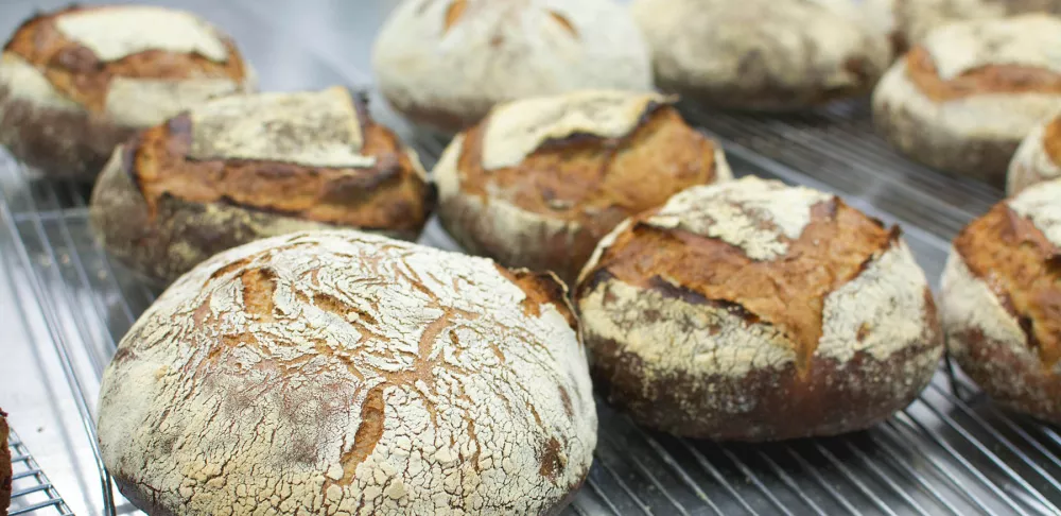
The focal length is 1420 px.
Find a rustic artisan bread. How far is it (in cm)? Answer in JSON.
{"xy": [757, 314], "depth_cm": 81.1}
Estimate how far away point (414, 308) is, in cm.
75.8
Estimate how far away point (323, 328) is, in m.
0.74
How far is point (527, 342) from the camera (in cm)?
76.8
